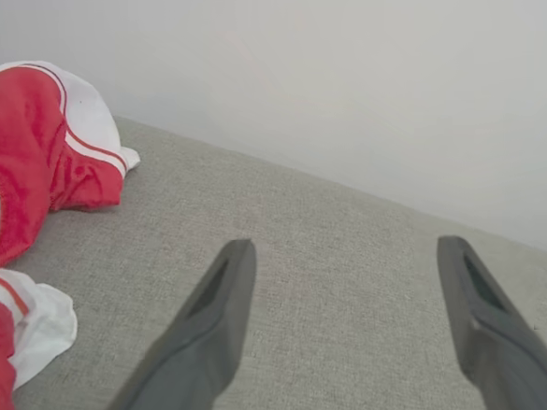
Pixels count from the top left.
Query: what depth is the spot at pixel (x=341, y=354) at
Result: 27.2 cm
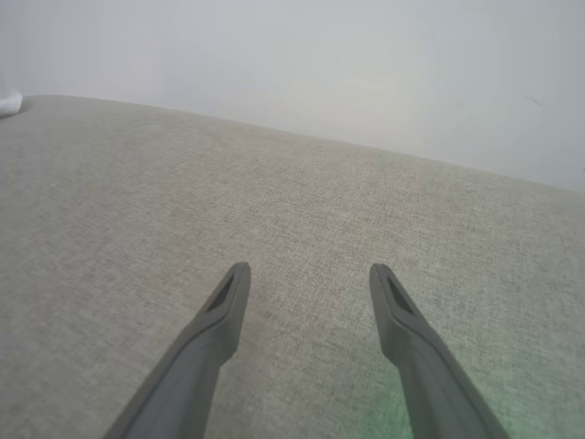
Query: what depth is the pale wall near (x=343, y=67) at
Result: 36.1 cm
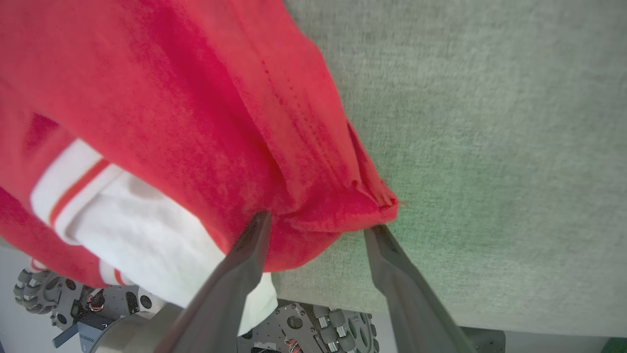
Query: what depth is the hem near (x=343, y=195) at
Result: 10.4 cm
